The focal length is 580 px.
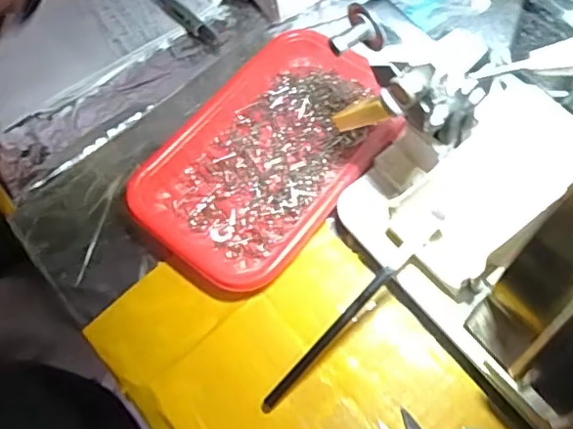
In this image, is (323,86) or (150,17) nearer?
(323,86)

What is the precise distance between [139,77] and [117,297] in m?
0.16

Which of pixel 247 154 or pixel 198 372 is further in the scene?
pixel 247 154

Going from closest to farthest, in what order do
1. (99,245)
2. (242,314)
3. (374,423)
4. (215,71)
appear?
(374,423) < (242,314) < (99,245) < (215,71)

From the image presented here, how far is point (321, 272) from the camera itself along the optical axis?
0.33 metres

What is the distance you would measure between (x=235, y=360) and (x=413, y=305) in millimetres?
96

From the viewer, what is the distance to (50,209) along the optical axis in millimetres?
379

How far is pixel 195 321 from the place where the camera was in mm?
333

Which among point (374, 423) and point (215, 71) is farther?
point (215, 71)

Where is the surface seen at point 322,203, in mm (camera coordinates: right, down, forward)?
(21, -7, 338)

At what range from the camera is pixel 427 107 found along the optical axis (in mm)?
228

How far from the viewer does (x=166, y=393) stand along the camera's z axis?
1.054ft

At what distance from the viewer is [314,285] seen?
1.073 ft

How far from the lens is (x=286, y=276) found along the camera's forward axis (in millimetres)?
331

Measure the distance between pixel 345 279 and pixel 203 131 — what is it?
0.431 ft

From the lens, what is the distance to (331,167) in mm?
355

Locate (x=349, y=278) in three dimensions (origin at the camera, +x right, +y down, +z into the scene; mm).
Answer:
(36, 35, 327)

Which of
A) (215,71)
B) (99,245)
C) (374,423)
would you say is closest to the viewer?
(374,423)

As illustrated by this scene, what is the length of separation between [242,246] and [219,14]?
0.19 metres

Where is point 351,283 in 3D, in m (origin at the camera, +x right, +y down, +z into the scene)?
(0.037, 0.037, 0.326)

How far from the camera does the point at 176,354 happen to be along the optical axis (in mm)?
327

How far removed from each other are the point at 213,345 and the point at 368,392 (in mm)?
84

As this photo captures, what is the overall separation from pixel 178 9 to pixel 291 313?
238 mm
